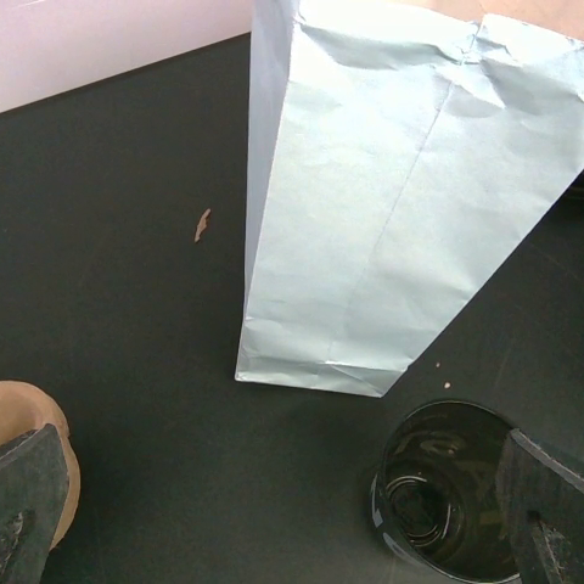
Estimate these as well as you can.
Would a sideways shift to the camera's right take the gripper away from or toward the black cup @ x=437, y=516?
toward
Which direction in the picture, right or left, would the black cup travel if it were pushed directly away from the gripper?
right
